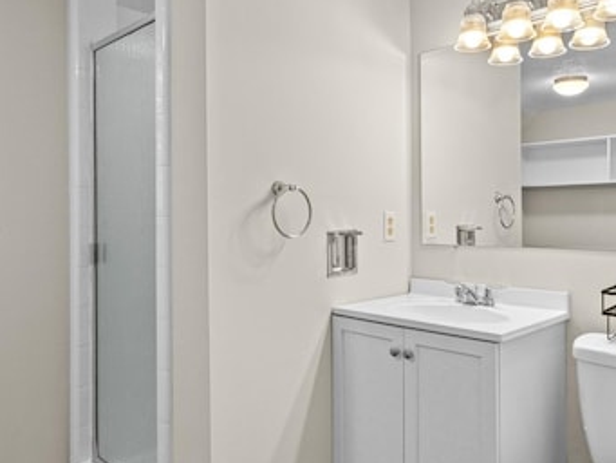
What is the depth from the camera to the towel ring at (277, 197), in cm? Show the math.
Edges: (291, 183), (291, 239)
Real size across the line of sight ≈ 19.4 cm
Size in pixels = 239 − 183 = 56 px
Focal length ≈ 560 px
Depth = focal length × real size / size in pixels = 560 × 19.4 / 56 = 194.0 cm
